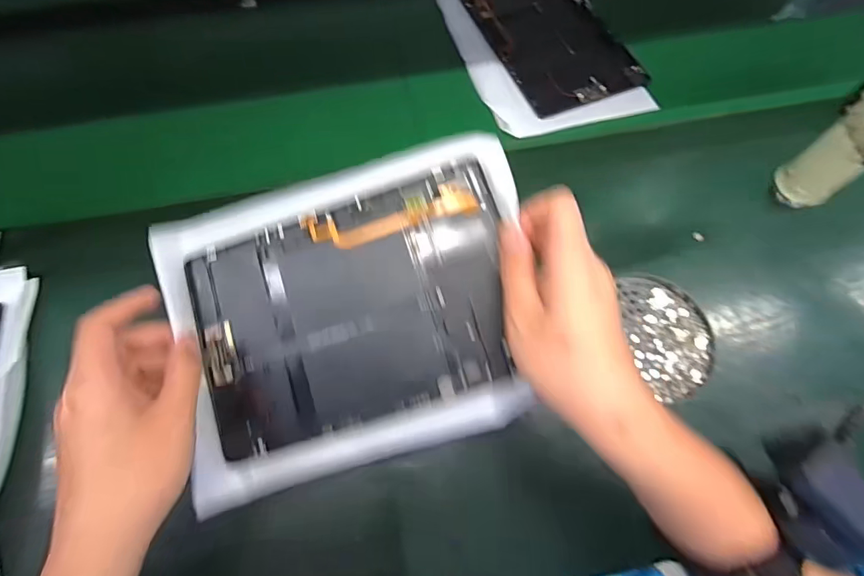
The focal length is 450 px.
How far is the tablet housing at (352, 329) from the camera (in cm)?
33.0
